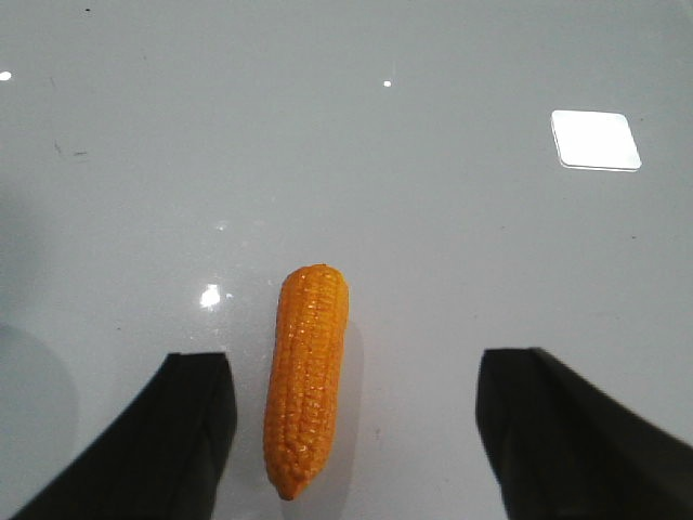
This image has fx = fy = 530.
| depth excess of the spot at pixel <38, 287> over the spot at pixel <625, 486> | 303mm. |
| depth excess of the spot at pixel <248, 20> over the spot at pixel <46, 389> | 241mm. |
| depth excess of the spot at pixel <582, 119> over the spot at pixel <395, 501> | 190mm. |
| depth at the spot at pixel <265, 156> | 454mm. |
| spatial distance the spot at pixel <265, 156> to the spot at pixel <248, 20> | 207mm. |
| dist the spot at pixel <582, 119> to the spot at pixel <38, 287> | 466mm. |
